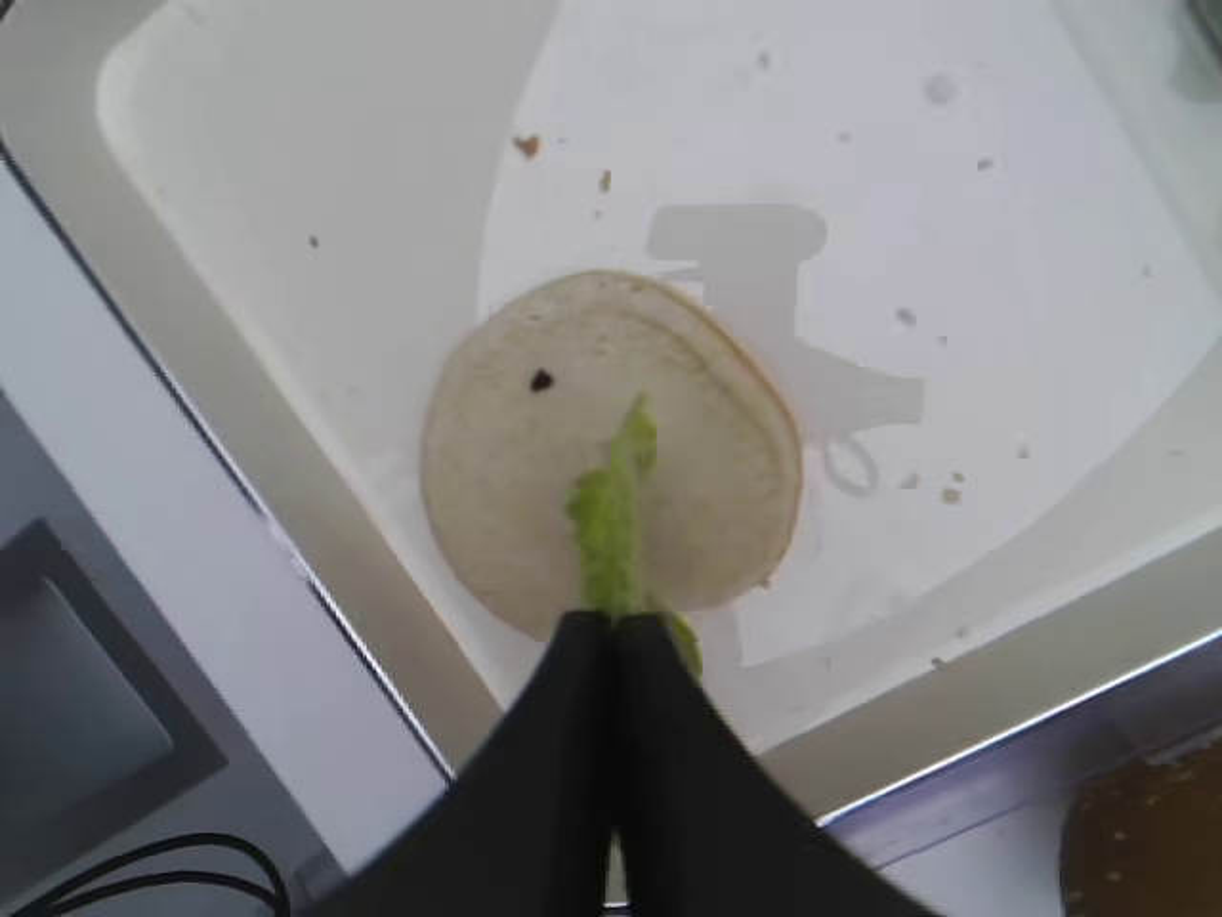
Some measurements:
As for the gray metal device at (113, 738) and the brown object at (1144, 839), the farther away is the gray metal device.
